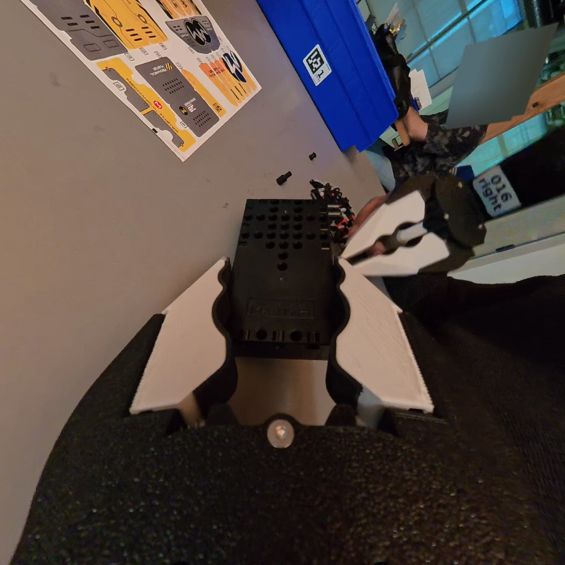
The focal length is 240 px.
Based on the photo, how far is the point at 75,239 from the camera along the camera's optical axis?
4.01 inches

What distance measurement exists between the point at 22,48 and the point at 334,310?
18.6 centimetres

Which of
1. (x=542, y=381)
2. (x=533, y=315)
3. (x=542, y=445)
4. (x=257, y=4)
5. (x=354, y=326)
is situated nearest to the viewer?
(x=354, y=326)

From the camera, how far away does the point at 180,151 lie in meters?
0.159

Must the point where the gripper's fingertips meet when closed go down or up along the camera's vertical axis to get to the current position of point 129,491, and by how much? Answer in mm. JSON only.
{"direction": "down", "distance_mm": 53}

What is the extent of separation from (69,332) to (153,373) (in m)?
0.051

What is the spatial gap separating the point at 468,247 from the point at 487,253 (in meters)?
3.572

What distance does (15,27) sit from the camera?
10.8 cm

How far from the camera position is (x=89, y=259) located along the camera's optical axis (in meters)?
0.104

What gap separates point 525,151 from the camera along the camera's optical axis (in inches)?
6.90

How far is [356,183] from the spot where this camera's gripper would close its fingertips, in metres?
0.386

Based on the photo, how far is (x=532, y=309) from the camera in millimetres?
284

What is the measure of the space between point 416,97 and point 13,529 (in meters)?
2.886

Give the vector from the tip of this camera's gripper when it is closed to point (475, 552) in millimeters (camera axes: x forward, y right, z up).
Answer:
(-115, 31, -57)

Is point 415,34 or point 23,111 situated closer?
point 23,111

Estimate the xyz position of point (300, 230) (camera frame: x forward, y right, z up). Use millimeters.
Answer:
(147, 11, 32)

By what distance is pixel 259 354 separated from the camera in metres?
0.122

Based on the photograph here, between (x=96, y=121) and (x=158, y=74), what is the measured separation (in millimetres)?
75

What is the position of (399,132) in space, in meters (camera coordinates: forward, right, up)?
(1.476, 0.726, 0.932)

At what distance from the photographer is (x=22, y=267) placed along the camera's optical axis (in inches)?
3.44

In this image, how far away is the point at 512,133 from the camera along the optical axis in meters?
4.793

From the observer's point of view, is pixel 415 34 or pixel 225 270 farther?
pixel 415 34

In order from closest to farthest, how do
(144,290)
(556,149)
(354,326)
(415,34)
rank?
(354,326)
(144,290)
(556,149)
(415,34)

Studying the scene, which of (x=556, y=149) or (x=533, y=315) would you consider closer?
(x=556, y=149)

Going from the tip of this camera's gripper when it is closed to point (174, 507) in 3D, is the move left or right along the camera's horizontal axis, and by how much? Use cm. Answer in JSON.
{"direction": "left", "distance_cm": 1.9}

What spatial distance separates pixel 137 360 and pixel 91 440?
0.072 ft

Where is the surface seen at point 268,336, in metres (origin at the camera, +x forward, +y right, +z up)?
(0.111, -0.006, -0.025)
